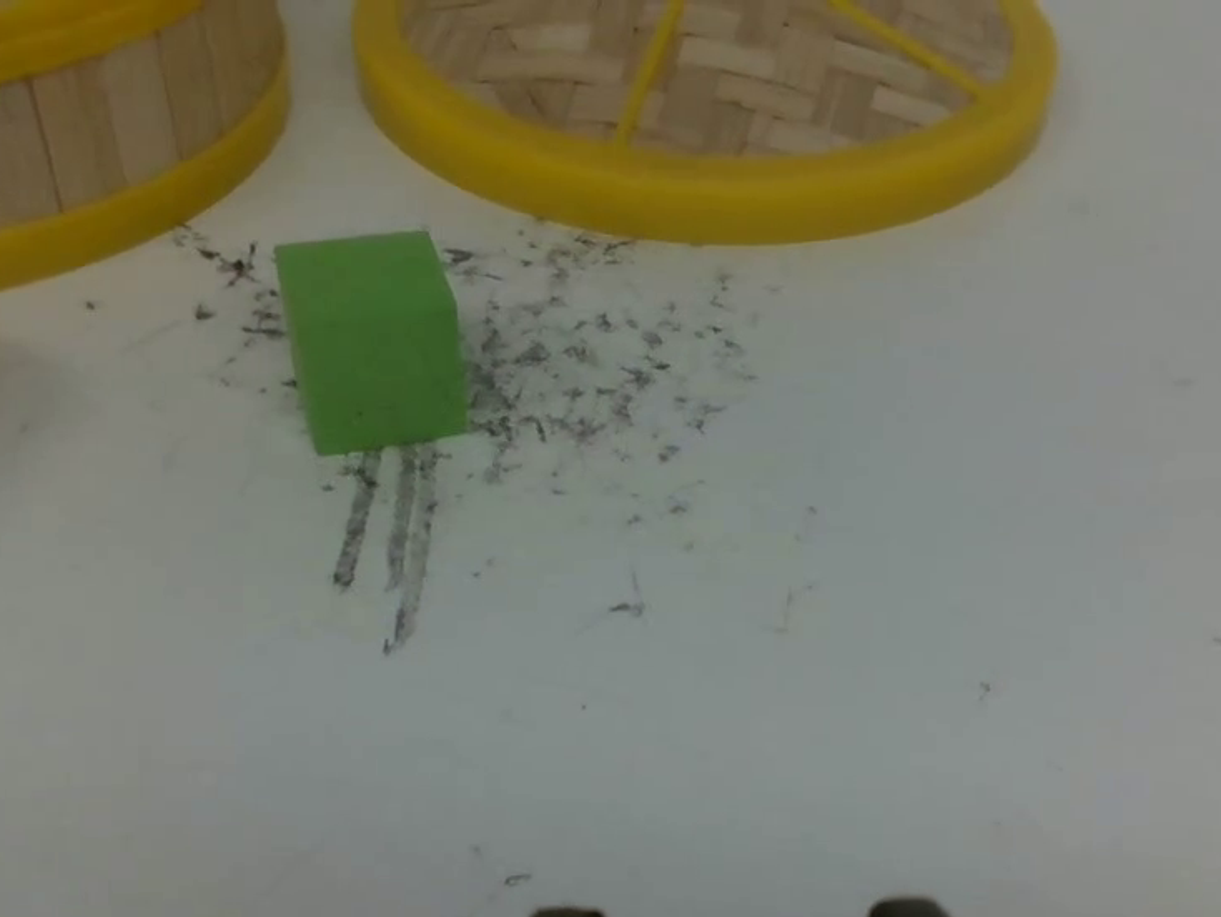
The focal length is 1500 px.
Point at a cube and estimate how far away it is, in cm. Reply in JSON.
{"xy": [366, 293], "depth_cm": 32.7}
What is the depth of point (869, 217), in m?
0.42
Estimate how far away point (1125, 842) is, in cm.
27.1
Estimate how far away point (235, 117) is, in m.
0.42
